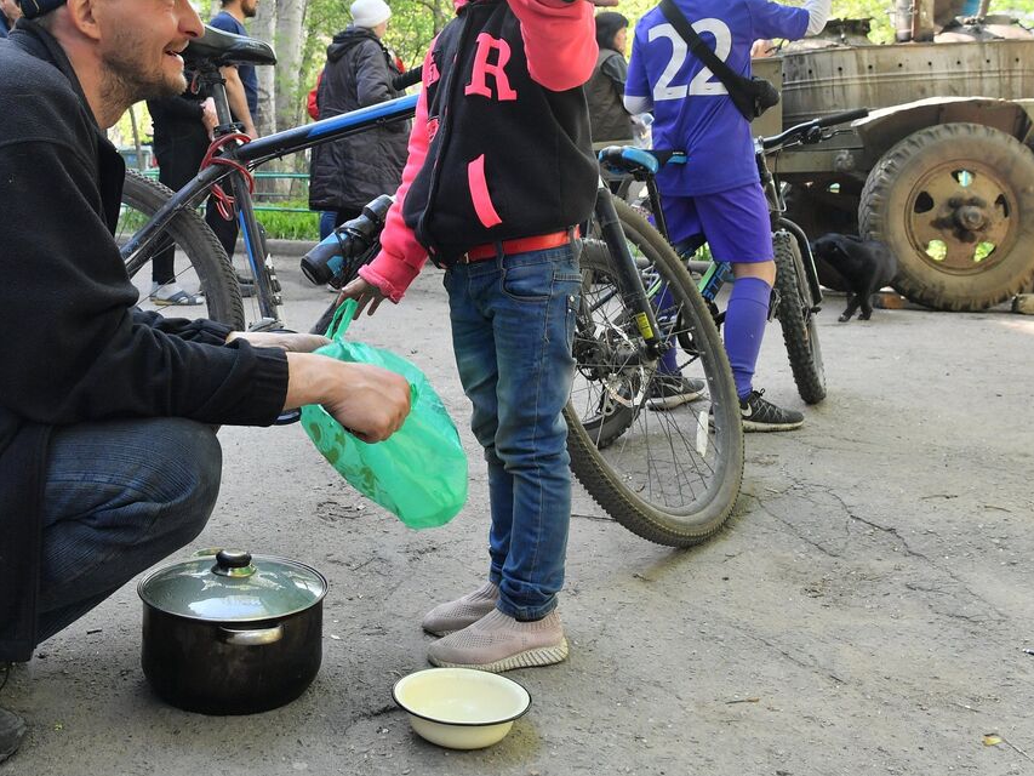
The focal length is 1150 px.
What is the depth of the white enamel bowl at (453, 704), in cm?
216.2
